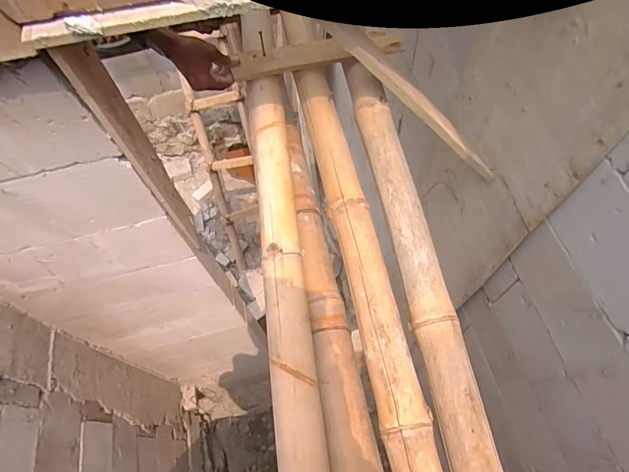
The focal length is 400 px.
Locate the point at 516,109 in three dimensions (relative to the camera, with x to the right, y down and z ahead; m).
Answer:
(0.406, -0.254, 0.802)

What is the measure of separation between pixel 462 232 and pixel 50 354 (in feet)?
4.079

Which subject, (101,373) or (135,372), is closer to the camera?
(101,373)

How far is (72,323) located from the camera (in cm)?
120.8

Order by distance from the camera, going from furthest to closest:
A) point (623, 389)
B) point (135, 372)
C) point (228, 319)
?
point (135, 372) → point (228, 319) → point (623, 389)

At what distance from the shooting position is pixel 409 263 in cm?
59.0

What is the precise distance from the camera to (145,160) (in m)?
0.752

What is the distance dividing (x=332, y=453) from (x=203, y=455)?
2.209m

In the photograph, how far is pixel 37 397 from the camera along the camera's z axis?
1.087 m

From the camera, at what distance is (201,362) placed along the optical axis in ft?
6.294

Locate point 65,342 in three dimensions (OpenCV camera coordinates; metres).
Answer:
(-0.771, 0.328, 1.254)

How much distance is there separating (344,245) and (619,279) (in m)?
0.469

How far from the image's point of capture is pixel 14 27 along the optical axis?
450 mm

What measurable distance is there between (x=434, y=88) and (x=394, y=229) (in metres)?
0.759

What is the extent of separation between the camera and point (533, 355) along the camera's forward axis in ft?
3.265

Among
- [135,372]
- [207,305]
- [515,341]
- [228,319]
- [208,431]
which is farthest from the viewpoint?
[208,431]

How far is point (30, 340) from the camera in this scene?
1094 mm

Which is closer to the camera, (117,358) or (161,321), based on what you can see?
(161,321)

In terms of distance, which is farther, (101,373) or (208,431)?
(208,431)

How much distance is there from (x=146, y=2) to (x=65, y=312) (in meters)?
0.970

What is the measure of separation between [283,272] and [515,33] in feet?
2.087

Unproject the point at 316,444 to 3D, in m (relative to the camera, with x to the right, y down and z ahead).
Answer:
(0.003, 0.258, 0.498)

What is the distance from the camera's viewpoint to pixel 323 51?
0.732 metres
